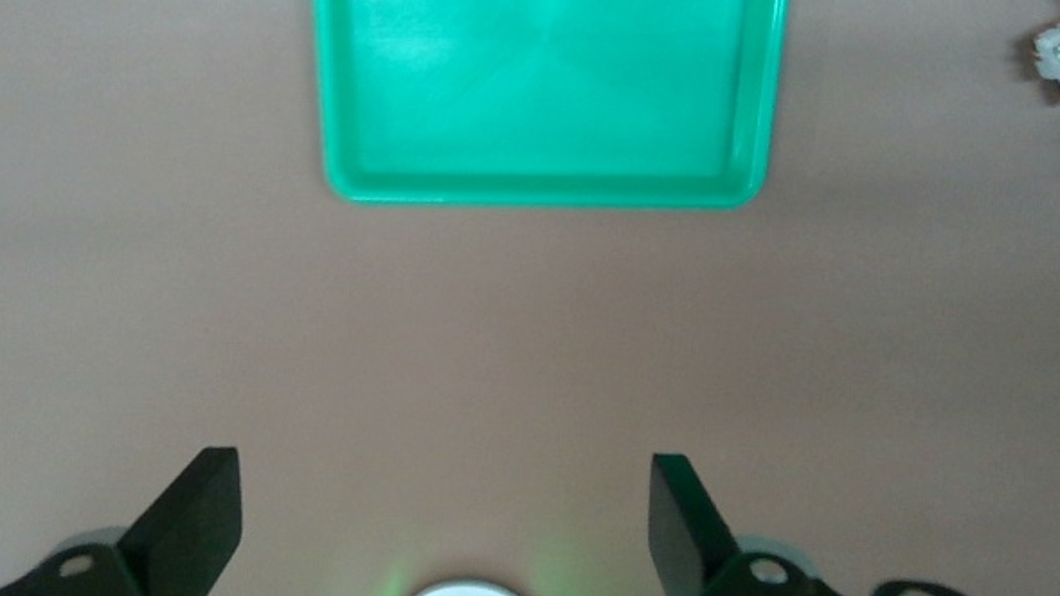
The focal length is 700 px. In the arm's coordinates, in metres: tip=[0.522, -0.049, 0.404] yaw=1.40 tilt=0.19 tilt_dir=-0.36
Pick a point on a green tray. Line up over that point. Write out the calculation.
Green tray: at (549, 24)
Going straight down, the gripper lands at: (494, 167)
Offset right in the image: about 0.044 m
Offset up in the image: about 0.110 m
Image right, in the arm's axes = (cos(yaw), sin(yaw)) = (cos(1.40), sin(1.40)) = (0.170, 0.985)
Image up, in the arm's axes = (-sin(yaw), cos(yaw)) = (-0.985, 0.170)
Move = offset right * image right + offset up * image up = 0.044 * (0.170, 0.985) + 0.110 * (-0.985, 0.170) = (-0.101, 0.062) m
Target = tip + move = (0.522, -0.049) + (-0.101, 0.062) = (0.421, 0.013) m
Distance to move = sqrt((-0.101)^2 + 0.062^2) = 0.119 m
Lined up before moving (within 0.02 m)? 0.119 >= 0.02, so no
